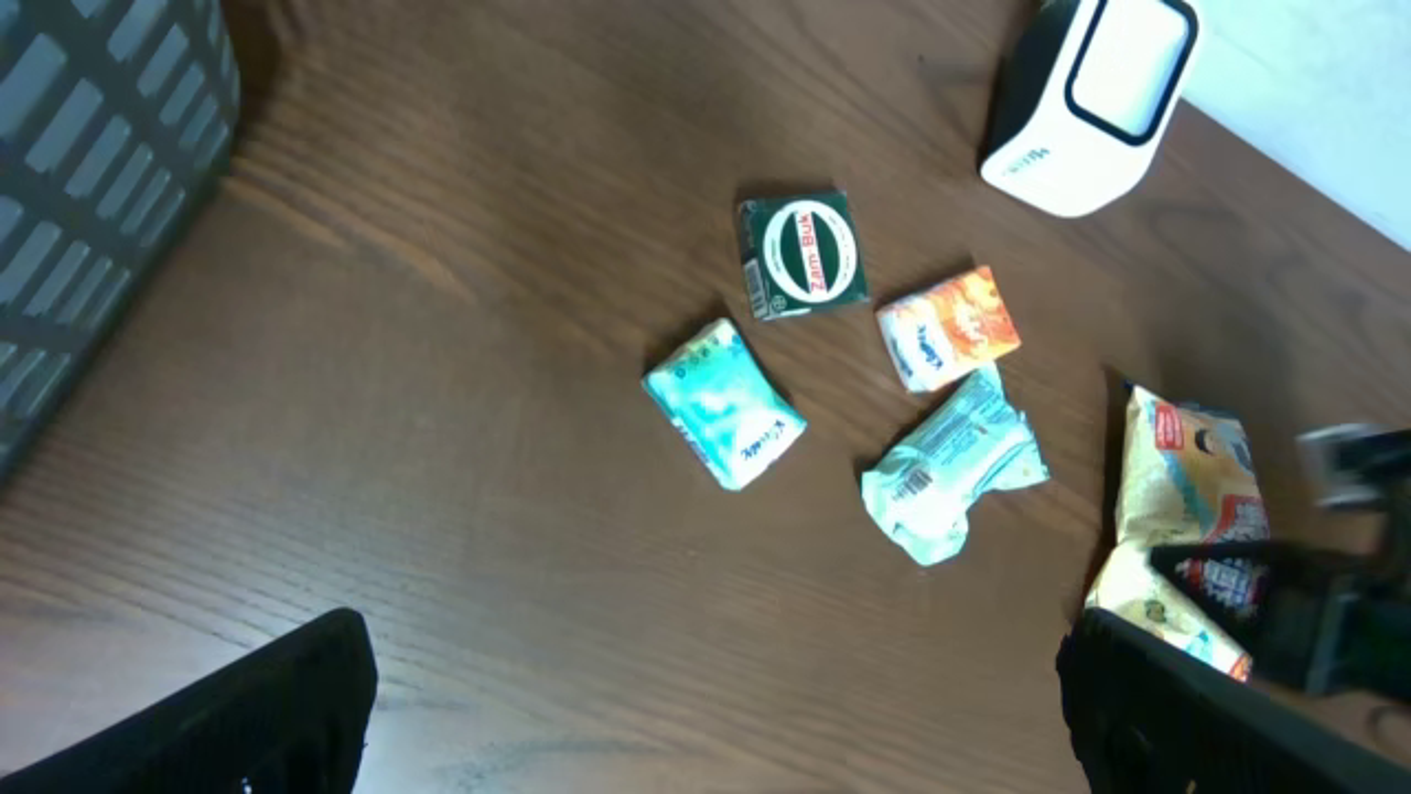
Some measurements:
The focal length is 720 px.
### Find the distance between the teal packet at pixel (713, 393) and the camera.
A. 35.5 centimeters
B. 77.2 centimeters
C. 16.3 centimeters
A

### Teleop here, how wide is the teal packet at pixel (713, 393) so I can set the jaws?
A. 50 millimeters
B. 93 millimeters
A

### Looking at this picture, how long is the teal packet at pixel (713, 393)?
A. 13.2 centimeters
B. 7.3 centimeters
B

